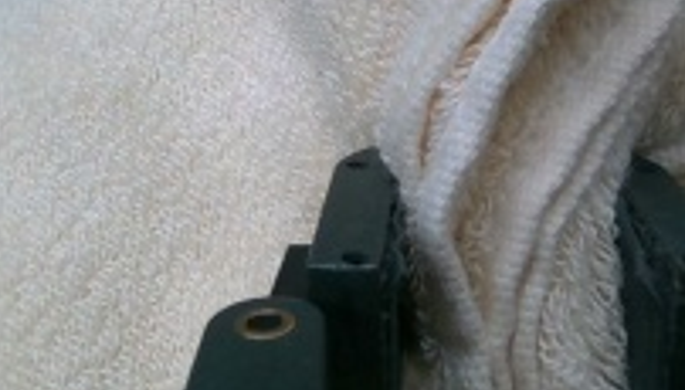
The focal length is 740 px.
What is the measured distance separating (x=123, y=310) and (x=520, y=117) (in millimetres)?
58

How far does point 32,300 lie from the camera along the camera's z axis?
0.10 metres

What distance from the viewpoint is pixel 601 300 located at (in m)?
0.08

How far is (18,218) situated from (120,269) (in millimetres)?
18

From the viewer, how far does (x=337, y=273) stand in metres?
0.07

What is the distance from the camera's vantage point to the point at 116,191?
109 mm

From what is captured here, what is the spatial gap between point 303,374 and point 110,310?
48 millimetres

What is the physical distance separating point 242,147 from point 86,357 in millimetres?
34

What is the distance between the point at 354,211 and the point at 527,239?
0.02 m

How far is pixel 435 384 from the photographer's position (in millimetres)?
85

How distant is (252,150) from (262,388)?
0.05 meters

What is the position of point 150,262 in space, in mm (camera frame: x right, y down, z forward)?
(-25, 9, 104)

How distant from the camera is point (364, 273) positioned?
0.07m

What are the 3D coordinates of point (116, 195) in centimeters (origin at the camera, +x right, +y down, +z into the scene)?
(-3.1, 0.0, 10.8)

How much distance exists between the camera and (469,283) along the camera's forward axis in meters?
0.08

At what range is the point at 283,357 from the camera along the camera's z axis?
6.5cm

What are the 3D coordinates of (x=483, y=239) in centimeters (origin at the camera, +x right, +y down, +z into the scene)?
(1.6, 0.5, 8.2)

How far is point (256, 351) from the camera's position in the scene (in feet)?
0.22
